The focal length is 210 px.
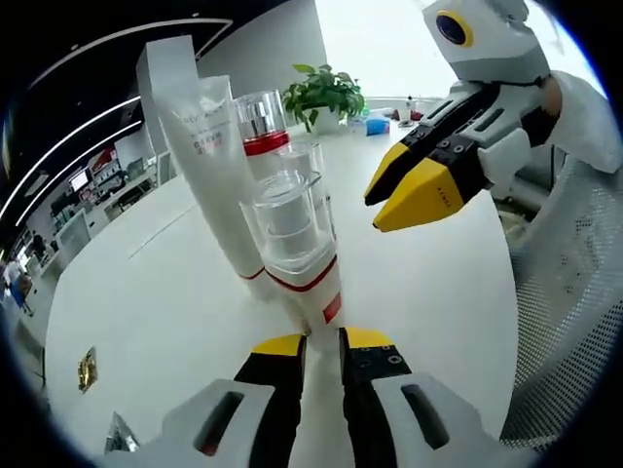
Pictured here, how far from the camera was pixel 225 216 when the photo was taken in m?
0.13

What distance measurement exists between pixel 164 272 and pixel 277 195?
0.28 metres

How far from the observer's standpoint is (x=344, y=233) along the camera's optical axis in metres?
0.25

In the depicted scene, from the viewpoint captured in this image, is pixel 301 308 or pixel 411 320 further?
pixel 411 320

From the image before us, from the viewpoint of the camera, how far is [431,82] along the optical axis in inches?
56.55

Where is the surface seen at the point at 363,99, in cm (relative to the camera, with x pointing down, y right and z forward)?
(-64.4, 23.0, 82.1)

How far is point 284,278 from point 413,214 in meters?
0.07

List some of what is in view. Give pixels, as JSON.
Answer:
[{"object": "sleeve", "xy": [594, 117]}]

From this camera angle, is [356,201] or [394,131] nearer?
[356,201]

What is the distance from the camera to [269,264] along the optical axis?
84 mm

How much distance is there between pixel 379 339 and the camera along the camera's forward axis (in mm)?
84

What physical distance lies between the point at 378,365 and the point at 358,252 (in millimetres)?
156

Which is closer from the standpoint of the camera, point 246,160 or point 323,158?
point 246,160

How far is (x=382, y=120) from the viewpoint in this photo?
0.68m

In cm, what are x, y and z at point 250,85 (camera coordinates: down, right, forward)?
(-217.8, -94.9, 233.9)

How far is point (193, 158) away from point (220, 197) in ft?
0.11

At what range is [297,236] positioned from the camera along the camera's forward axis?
0.241ft

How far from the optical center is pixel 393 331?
0.14 metres
